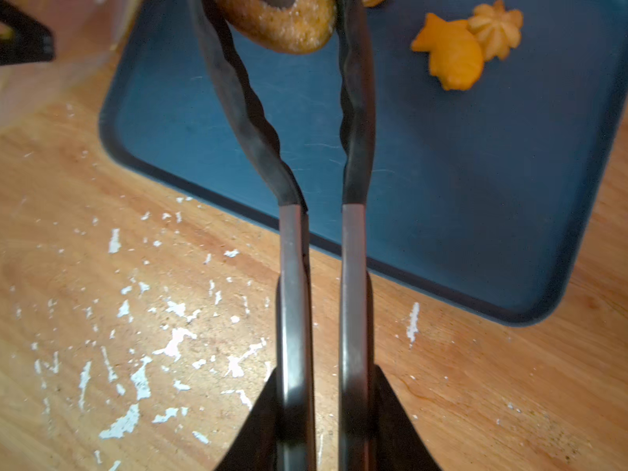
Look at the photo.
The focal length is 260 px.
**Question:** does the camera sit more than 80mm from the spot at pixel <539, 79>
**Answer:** Yes

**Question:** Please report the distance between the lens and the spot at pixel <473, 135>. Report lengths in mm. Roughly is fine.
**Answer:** Approximately 200mm

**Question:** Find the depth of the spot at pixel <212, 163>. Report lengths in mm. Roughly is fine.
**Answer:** Approximately 223mm

